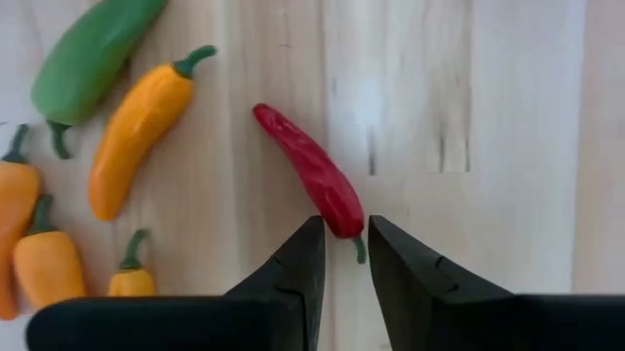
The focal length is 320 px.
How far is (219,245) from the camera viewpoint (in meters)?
0.114

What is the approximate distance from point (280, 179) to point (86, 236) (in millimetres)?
71

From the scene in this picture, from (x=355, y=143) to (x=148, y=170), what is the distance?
0.241ft

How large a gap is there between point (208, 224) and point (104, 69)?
0.194ft

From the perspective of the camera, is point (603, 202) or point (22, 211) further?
point (603, 202)

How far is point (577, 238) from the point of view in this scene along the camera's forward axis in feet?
0.404

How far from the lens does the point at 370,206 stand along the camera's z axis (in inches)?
4.60

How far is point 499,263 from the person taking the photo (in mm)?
122

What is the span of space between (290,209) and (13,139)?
3.70 inches

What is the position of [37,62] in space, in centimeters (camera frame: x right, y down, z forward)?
(-9.1, -3.8, 10.6)

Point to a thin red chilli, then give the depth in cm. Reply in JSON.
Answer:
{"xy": [311, 167], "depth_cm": 10.2}

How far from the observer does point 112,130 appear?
98 mm

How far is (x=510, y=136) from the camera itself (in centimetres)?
11.8

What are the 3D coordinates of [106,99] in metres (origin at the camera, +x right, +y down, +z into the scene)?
(-0.070, -0.026, 0.107)

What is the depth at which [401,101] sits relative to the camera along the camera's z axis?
114 mm

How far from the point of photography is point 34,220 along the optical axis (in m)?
0.105
